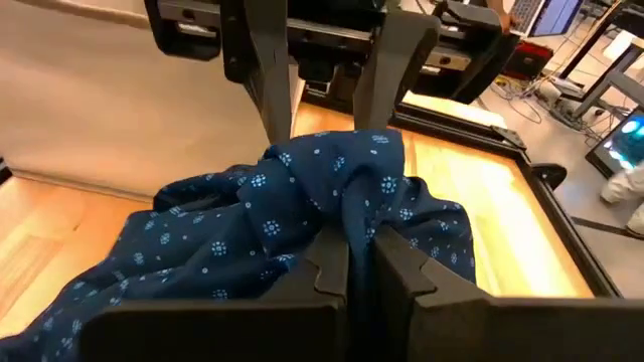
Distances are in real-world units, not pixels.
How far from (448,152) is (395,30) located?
1.653 feet

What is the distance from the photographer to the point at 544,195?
0.557 meters

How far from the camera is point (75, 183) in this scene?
0.356 metres

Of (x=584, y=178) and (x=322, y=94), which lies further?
(x=584, y=178)

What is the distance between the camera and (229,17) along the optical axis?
0.150 metres

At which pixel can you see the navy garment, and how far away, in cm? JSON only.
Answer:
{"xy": [346, 217], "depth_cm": 9.1}

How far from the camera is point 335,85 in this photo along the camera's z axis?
59.2 centimetres

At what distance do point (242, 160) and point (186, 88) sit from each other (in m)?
0.083

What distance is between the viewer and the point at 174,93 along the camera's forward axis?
281 millimetres

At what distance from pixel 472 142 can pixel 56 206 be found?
0.653 meters

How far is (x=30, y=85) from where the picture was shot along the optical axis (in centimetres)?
28.4

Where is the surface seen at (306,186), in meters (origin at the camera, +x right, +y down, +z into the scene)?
(-0.004, 0.002, 0.098)

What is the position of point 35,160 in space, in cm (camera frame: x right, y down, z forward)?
(-29.7, -2.1, 33.9)

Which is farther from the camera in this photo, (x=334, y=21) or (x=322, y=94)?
(x=322, y=94)

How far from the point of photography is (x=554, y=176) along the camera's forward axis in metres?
0.601

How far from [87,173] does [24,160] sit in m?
0.061

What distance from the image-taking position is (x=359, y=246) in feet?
0.280

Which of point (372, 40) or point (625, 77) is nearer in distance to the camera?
point (372, 40)
